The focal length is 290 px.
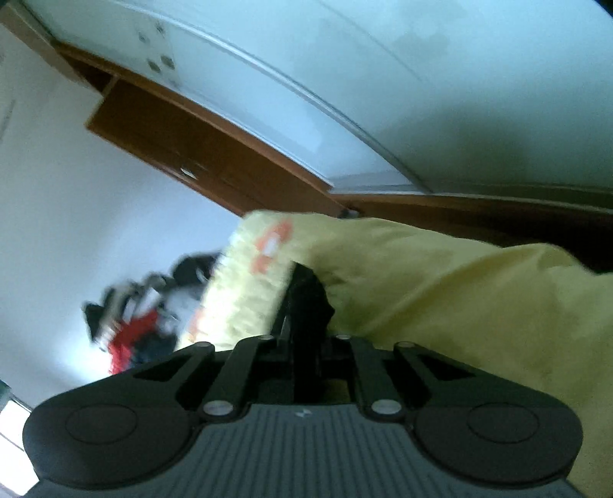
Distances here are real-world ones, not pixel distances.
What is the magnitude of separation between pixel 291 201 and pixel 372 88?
210.0cm

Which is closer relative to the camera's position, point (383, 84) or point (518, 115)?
point (518, 115)

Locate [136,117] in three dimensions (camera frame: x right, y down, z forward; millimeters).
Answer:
(-1467, -1224, 1957)

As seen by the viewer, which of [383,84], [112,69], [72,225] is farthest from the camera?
[72,225]

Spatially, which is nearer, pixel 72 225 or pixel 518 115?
pixel 518 115

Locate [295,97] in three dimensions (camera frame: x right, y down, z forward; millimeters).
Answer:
(-25, -428, 678)

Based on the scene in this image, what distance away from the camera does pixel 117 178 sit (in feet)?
6.816

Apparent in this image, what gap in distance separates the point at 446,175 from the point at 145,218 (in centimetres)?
237.8

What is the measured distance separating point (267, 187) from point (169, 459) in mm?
2548

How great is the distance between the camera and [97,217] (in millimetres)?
2070

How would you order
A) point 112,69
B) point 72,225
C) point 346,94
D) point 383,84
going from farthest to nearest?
point 72,225 → point 112,69 → point 346,94 → point 383,84

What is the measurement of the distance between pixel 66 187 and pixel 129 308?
4.358 feet

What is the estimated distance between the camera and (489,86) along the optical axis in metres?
0.294

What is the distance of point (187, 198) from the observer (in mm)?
2331

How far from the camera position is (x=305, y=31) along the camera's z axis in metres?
0.386

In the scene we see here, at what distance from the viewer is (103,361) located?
2252mm

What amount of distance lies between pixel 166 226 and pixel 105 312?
92.5 cm

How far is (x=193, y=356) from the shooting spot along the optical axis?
0.258ft

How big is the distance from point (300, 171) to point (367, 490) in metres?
1.511

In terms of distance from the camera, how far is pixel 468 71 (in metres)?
0.294

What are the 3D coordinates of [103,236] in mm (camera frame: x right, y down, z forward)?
(-1820, -192, 2119)

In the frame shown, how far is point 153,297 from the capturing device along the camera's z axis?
2.015 meters

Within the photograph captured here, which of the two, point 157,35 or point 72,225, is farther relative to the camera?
point 72,225
